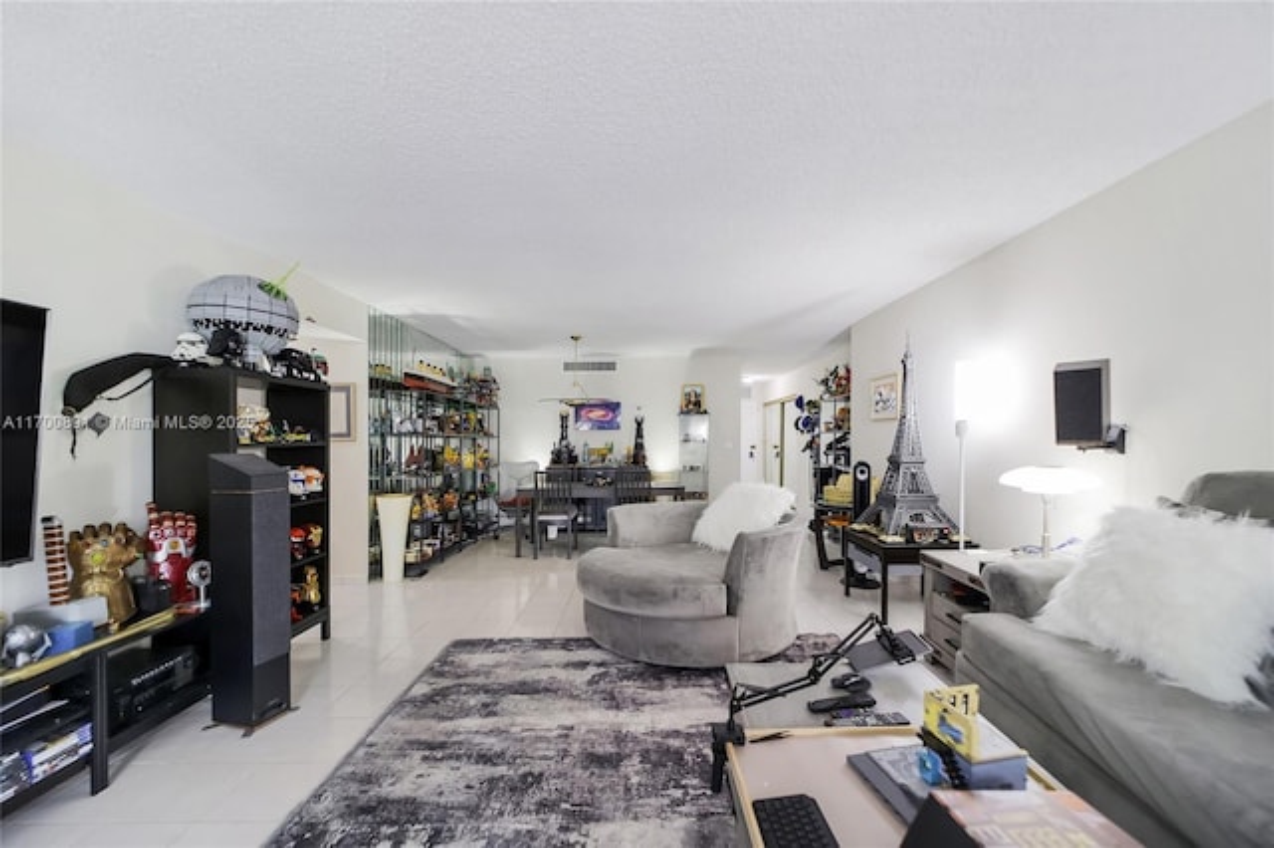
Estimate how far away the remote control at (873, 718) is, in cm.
144.2
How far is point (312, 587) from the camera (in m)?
3.059
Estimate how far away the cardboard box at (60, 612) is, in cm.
184.3
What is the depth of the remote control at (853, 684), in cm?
163.8
